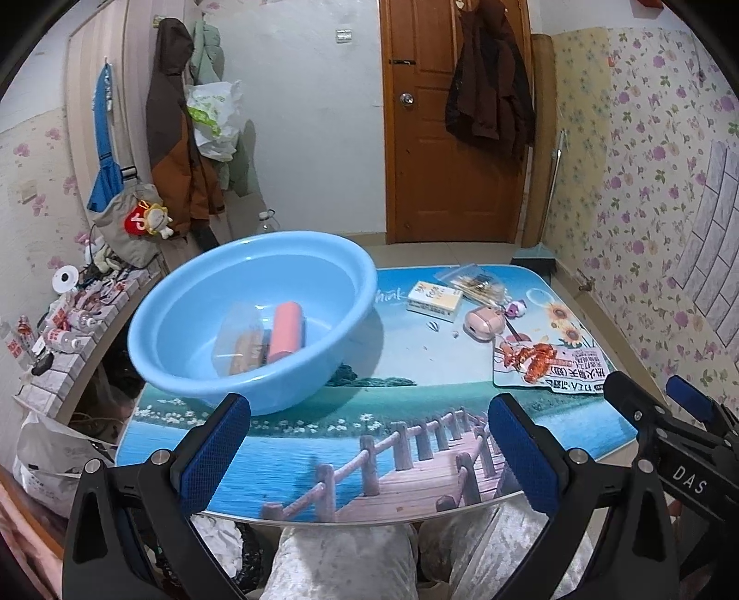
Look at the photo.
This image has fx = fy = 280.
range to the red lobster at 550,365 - 0.268 m.
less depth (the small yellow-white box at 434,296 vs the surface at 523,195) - The small yellow-white box at 434,296.
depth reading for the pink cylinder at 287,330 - 0.289 m.
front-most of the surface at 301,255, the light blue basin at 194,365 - The light blue basin at 194,365.
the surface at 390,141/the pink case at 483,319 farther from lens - The surface at 390,141.
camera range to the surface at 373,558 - 0.197 m.
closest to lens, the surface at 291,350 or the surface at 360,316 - The surface at 360,316.
